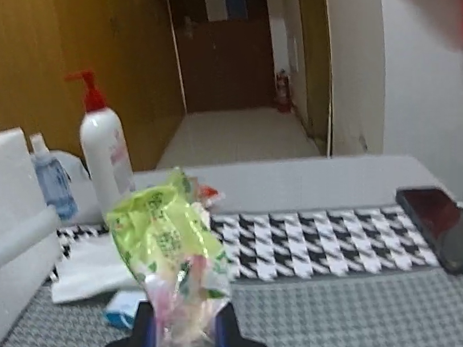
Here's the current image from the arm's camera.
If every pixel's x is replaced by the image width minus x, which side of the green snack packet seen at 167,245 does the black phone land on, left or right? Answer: left
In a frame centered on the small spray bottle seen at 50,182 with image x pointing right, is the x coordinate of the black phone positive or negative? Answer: positive
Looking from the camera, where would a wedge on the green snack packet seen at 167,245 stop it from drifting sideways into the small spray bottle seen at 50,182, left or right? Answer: left
